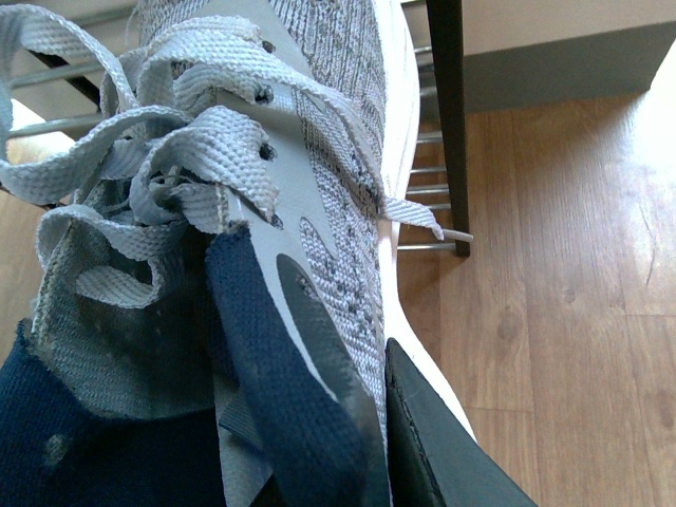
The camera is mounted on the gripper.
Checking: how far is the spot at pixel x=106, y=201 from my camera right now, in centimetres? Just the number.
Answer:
8.5
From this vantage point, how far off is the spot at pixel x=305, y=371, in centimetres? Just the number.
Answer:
6.1
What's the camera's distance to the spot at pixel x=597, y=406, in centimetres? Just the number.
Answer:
44.8
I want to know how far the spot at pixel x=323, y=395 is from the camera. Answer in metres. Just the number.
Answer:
0.060
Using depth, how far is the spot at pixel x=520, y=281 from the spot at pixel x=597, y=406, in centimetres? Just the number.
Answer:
15.7
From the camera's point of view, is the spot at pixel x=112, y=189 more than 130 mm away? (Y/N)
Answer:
N
